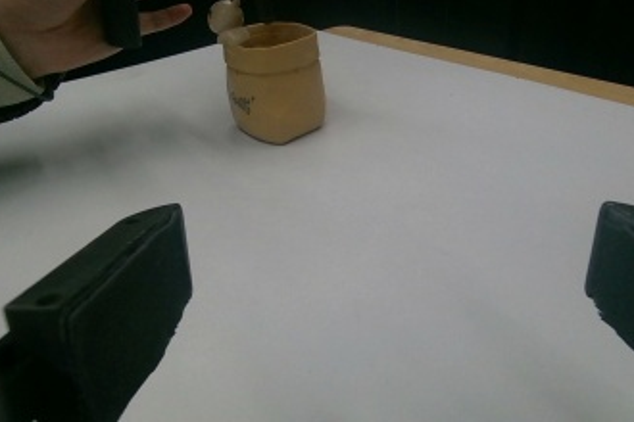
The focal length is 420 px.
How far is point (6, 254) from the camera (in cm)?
23.9
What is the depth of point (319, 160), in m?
0.31
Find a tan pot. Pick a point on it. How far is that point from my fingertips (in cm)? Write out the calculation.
Where the fingertips would meet: at (381, 223), depth ≈ 11.2 cm
Tan pot: at (273, 64), depth ≈ 29.7 cm
Ahead = object depth - fingertip depth = 29.7 - 11.2 = 18.5 cm
Right of the fingertips ≈ -6.2 cm
Down from the fingertips ≈ -10.0 cm
Straight-line distance = sqrt(ahead^2 + right^2 + down^2) = sqrt(18.5^2 + (-6.2)^2 + (-10.0)^2) = 21.9 cm
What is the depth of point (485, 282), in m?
0.20
